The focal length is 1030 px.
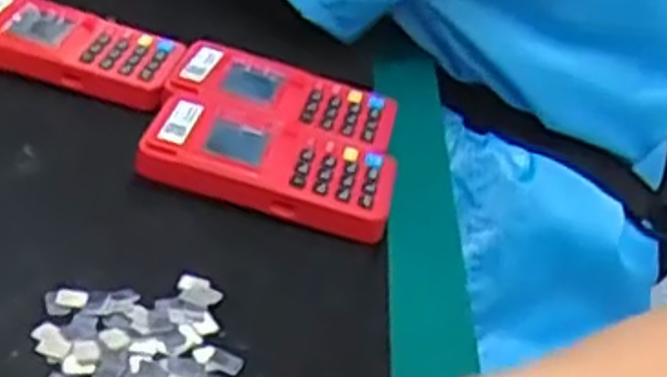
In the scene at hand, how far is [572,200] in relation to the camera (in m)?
0.729

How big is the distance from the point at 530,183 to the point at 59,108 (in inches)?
13.37

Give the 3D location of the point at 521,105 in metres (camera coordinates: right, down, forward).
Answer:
(0.128, -0.057, 0.714)

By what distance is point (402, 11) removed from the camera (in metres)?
0.685

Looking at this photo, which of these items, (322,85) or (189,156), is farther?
(322,85)

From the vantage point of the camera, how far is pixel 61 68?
0.529 meters

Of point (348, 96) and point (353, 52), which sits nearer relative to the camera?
point (348, 96)

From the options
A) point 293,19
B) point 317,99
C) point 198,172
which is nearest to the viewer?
point 198,172

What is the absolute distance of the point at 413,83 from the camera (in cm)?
69.4

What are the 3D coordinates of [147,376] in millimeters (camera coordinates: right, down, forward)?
(-70, 70, 382)

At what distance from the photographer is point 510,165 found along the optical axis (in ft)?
2.368

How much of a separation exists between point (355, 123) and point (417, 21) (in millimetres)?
173

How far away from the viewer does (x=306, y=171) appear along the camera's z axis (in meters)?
0.491

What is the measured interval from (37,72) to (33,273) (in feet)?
0.498

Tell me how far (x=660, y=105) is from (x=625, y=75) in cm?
4.0

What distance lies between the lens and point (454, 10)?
2.211 feet

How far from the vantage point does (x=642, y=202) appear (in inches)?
30.56

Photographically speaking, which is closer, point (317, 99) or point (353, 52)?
point (317, 99)

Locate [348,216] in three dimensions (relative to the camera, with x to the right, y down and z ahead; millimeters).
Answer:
(7, 13, 477)

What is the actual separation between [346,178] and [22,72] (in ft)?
0.600

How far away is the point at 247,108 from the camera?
51.8cm

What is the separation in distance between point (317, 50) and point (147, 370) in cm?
33.8

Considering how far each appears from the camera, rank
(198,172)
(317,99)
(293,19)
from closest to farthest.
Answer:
1. (198,172)
2. (317,99)
3. (293,19)
